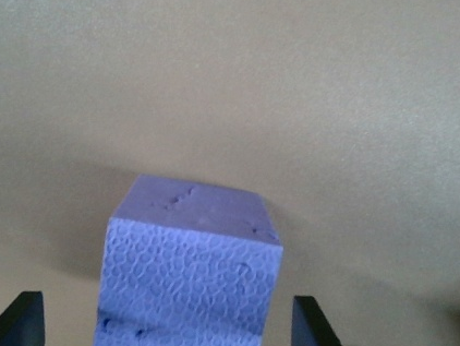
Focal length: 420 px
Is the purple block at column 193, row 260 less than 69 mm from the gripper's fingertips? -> yes
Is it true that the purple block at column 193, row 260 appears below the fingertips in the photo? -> no
